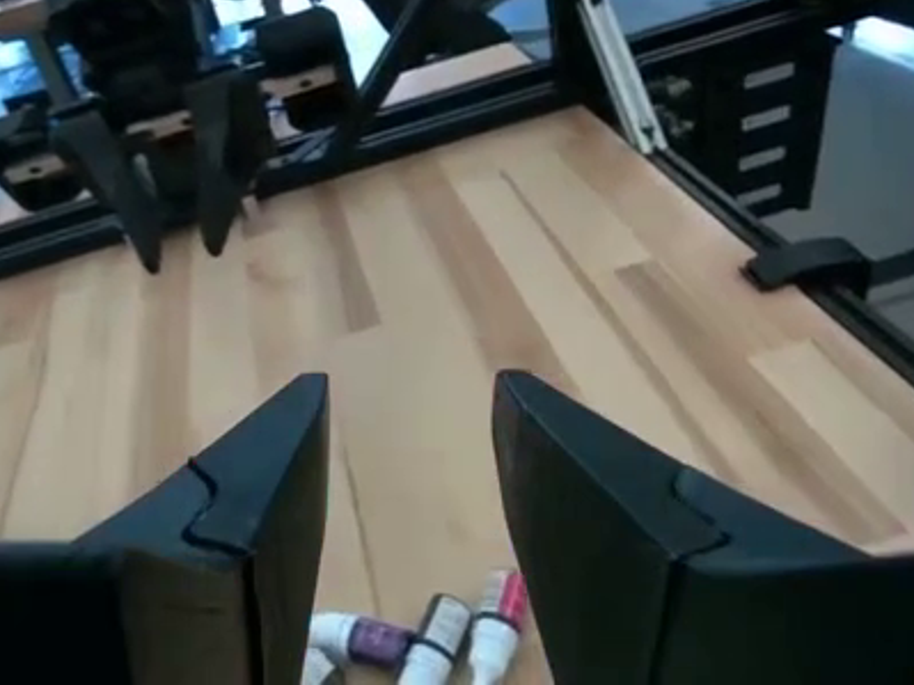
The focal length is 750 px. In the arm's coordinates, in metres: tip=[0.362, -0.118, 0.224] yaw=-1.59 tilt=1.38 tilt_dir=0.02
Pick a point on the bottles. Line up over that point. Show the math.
Bottles: pixel (422, 644)
Spot straight below the gripper: below the picture
Gap right in the picture ≈ -0.026 m
Gap up in the picture ≈ 0.092 m
Picture right, in the arm's axes = (cos(yaw), sin(yaw)) = (cos(-1.59), sin(-1.59)) = (-0.019, -1.000)
Picture up, in the arm's axes = (-sin(yaw), cos(yaw)) = (1.000, -0.019)
Move = gap right * picture right + gap up * picture up = -0.026 * (-0.019, -1.000) + 0.092 * (1.000, -0.019) = (0.092, 0.024) m
New position = tip + move = (0.362, -0.118) + (0.092, 0.024) = (0.454, -0.094) m
Length of the move = sqrt(0.092^2 + 0.024^2) = 0.095 m
Lined up before the move (within 0.02 m)? 0.095 >= 0.02, so no
